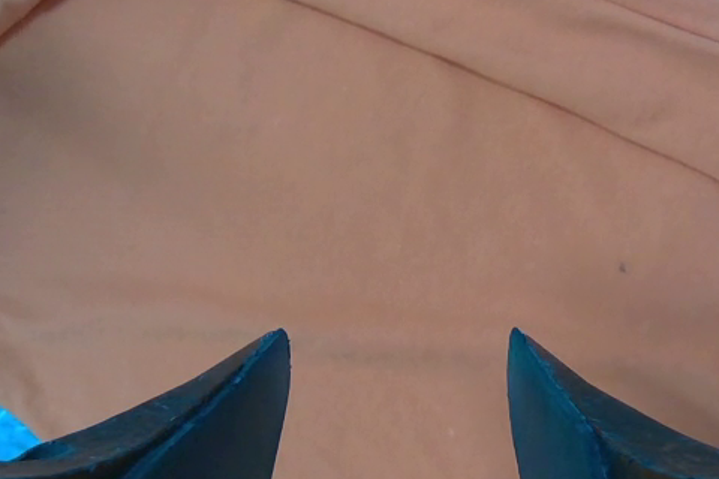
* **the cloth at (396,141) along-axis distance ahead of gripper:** 4.9 inches
